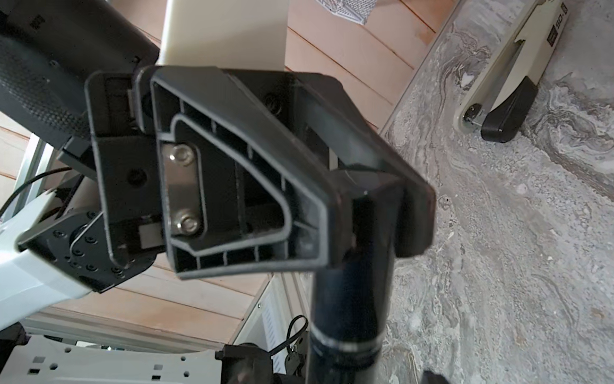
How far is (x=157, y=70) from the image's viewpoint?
0.111 metres

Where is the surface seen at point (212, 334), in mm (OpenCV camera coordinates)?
(-209, 299, 823)

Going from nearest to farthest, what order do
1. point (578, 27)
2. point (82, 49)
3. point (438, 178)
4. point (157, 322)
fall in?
1. point (82, 49)
2. point (578, 27)
3. point (438, 178)
4. point (157, 322)

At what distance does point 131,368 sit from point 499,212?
394 millimetres

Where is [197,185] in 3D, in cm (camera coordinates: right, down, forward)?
(-3.3, -0.2, 11.4)

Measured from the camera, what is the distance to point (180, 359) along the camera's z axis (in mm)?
392

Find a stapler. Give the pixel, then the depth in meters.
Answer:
(511, 84), 0.345 meters

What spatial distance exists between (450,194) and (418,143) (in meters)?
0.106

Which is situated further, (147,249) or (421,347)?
(421,347)

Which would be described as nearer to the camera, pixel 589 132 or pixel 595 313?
pixel 595 313

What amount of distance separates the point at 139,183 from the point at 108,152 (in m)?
0.013

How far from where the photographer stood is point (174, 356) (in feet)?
1.289

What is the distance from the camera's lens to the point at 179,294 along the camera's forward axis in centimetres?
75.7

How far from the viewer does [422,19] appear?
0.599m

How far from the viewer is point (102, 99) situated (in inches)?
4.89

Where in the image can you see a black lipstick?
(346,321)

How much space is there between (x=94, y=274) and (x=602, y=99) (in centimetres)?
41.6

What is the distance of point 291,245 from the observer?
88mm

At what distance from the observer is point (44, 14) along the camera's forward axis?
0.172 metres
